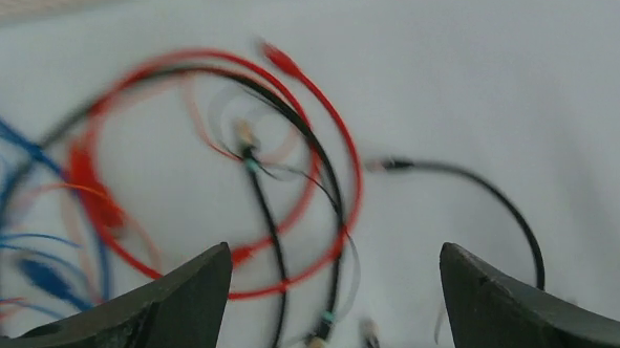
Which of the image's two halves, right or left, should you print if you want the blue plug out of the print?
Right
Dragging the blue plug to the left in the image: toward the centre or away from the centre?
Away from the centre
